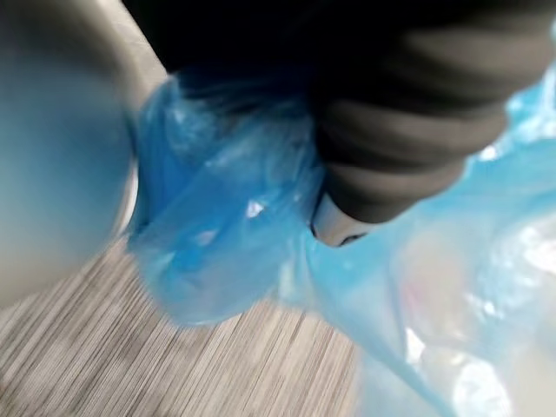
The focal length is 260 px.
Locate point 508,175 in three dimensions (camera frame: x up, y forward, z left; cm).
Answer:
(2.3, 15.0, -12.7)

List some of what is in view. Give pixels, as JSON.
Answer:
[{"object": "blue bag", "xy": [226, 234]}]

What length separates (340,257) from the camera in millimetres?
134

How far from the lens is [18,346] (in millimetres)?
422

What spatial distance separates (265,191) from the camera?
0.075 m

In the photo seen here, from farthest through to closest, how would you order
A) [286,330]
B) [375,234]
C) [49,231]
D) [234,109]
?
[286,330], [375,234], [49,231], [234,109]

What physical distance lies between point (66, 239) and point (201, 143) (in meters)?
0.101

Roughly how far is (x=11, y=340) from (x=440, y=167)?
63.3cm

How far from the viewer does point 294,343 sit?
2.347 ft

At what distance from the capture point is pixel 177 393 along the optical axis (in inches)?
21.69

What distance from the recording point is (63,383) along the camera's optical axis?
1.487ft

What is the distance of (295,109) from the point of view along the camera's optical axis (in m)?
0.065

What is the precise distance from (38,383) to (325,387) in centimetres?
67.0

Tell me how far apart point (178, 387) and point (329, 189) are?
0.652 m

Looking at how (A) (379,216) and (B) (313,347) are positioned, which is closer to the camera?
(A) (379,216)

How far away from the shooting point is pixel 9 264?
0.109m

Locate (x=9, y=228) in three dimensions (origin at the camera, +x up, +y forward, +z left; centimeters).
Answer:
(-0.5, 9.9, 10.5)

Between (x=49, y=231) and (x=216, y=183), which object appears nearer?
(x=216, y=183)
